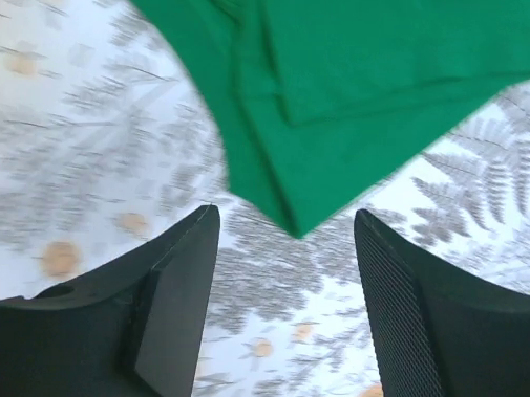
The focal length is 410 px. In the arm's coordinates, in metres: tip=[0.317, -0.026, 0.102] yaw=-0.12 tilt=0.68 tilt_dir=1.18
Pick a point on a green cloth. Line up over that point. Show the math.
Green cloth: pixel (338, 37)
Where the gripper would land: (252, 165)
Offset right in the picture ≈ 0.044 m
Offset up in the picture ≈ 0.070 m
Picture right, in the arm's axes = (cos(yaw), sin(yaw)) = (cos(-0.12), sin(-0.12)) = (0.993, -0.120)
Picture up, in the arm's axes = (-sin(yaw), cos(yaw)) = (0.120, 0.993)
Move = offset right × picture right + offset up × picture up = 0.044 × (0.993, -0.120) + 0.070 × (0.120, 0.993) = (0.052, 0.064) m
Goal = tip + move = (0.317, -0.026) + (0.052, 0.064) = (0.369, 0.038) m
Length of the move = √(0.052² + 0.064²) = 0.082 m
Lined up before moving (within 0.02 m)? 0.082 ≥ 0.02, so no
